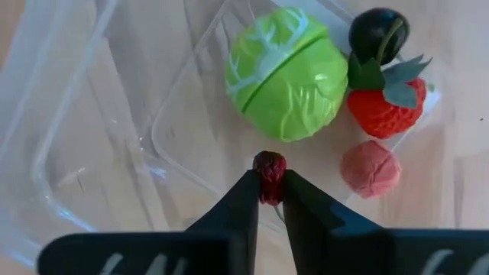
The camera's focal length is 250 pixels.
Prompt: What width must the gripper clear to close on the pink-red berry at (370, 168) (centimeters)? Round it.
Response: About 3cm across.

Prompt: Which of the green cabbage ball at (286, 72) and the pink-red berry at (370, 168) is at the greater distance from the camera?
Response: The pink-red berry is more distant.

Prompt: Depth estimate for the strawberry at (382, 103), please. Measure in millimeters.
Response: The strawberry at (382, 103) sits about 105mm away.

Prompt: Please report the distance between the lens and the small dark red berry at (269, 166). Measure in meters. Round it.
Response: 0.10m.

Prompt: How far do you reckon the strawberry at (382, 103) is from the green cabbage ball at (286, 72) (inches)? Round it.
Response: Just about 2in.

